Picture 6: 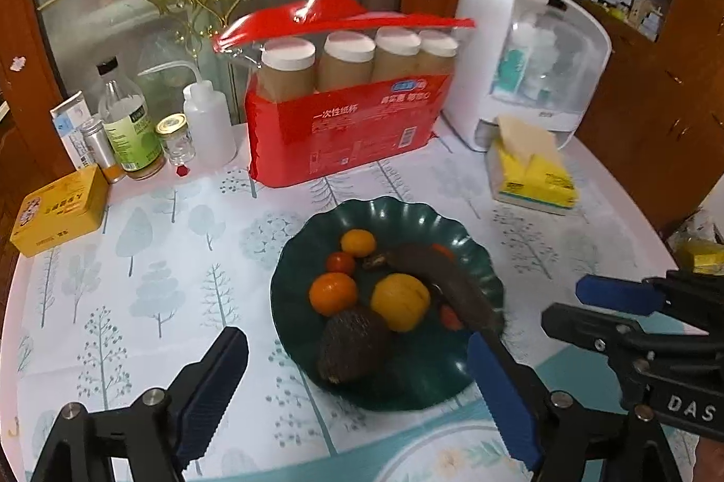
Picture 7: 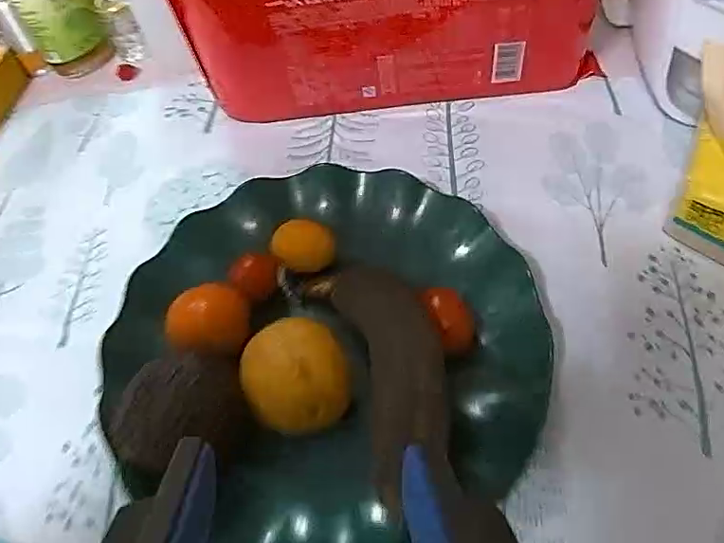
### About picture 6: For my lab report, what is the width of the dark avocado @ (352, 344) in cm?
My estimate is 6.6 cm.

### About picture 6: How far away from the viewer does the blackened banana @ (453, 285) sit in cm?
Roughly 28.9 cm.

